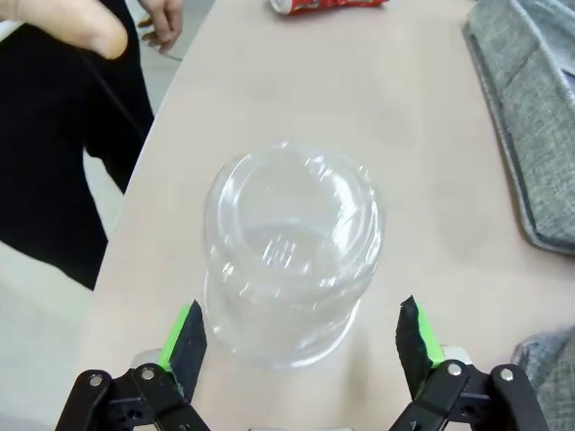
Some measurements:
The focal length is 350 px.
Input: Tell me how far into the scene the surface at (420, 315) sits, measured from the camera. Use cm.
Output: about 12.5 cm
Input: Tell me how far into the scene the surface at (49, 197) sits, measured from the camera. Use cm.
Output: about 37.8 cm
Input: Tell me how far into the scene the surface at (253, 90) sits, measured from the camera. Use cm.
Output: about 26.6 cm
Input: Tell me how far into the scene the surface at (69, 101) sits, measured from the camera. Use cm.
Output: about 32.7 cm
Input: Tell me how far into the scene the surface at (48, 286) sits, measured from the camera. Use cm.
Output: about 100.3 cm
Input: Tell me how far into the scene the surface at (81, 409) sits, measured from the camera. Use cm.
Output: about 7.5 cm
